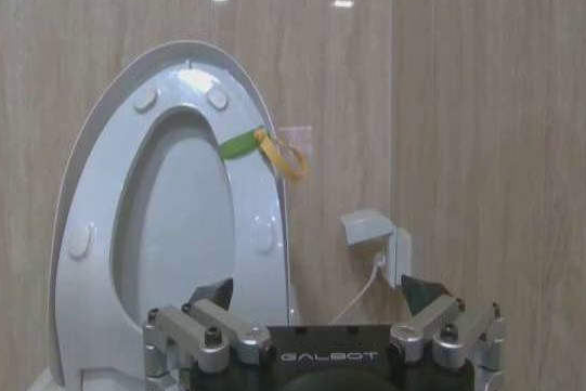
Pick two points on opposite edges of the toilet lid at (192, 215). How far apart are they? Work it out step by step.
Real size ≈ 36.5 cm
Opposite edges: (55, 222), (283, 212)
Size in pixels = √((283 - 55)² + (222 - 212)²) = 228 px
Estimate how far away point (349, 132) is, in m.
0.95
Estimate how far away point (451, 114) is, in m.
0.64
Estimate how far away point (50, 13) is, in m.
0.87
